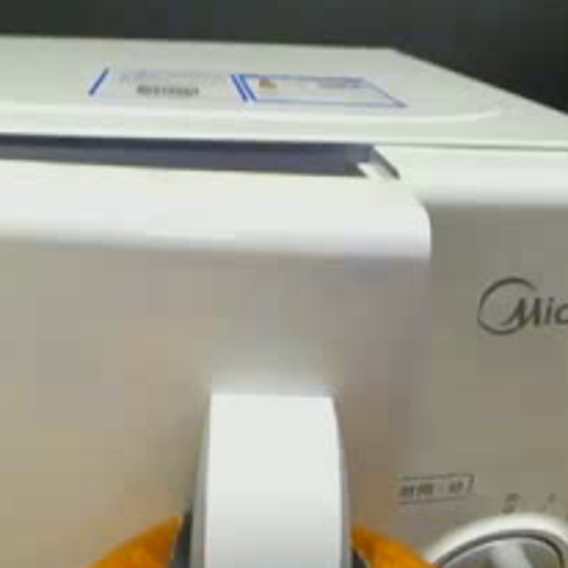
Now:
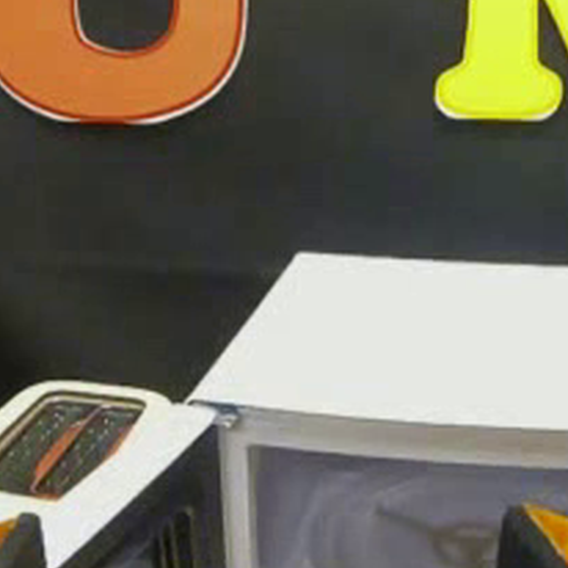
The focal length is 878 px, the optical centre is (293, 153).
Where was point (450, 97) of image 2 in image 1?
out of view
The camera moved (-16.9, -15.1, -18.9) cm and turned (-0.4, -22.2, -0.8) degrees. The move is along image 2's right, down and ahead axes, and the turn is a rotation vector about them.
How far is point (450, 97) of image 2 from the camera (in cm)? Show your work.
Same point in image 1: out of view, so can't triangulate
Depth ~ 73.7 cm
